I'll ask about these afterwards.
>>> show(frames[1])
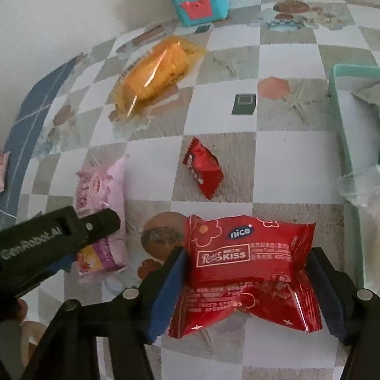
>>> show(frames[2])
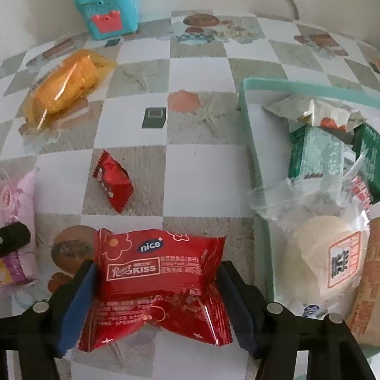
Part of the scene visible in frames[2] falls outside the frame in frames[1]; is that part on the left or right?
right
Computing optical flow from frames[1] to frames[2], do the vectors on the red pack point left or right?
left
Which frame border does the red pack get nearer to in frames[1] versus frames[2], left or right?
right
